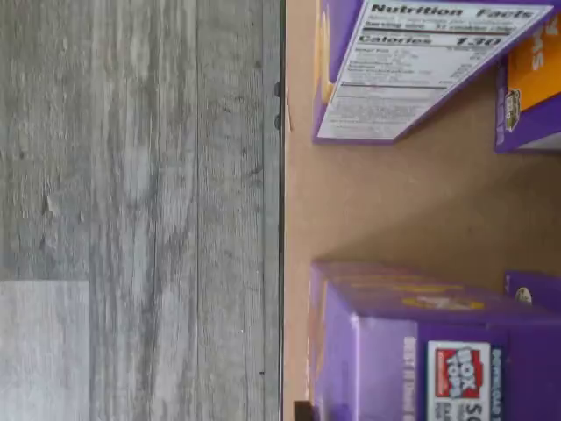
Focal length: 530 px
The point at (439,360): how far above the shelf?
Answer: 20.1 centimeters.
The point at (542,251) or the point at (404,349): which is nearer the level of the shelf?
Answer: The point at (542,251).
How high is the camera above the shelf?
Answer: 31.0 centimeters.
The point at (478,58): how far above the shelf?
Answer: 15.9 centimeters.
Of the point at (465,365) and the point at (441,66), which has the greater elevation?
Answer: The point at (465,365).
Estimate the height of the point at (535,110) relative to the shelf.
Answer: 5.1 centimeters.
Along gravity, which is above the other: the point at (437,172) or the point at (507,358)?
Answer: The point at (507,358).
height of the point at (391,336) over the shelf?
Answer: 19.9 centimeters.
